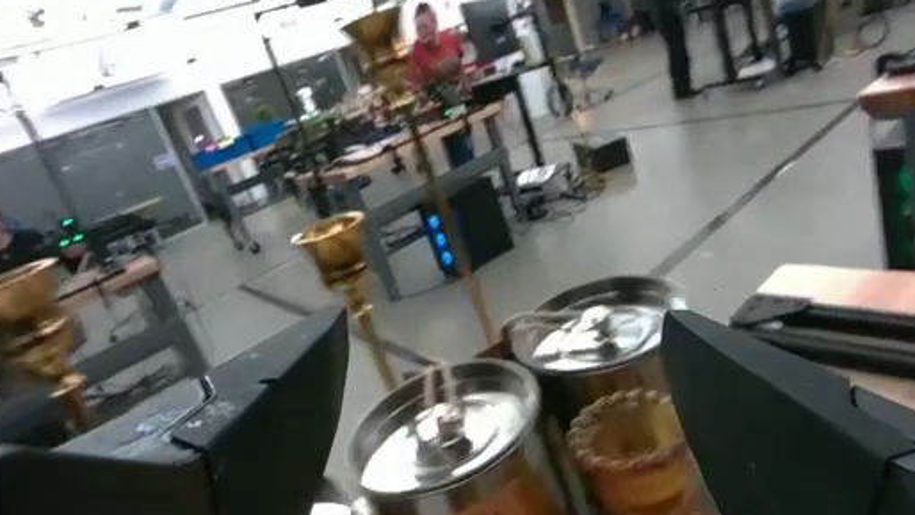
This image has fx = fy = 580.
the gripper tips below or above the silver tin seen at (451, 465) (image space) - above
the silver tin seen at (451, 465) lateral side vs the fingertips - left
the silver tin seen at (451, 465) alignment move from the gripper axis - left 0.01 m; down 0.09 m
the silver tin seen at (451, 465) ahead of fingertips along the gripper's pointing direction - 0.07 m
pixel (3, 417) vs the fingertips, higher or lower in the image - lower
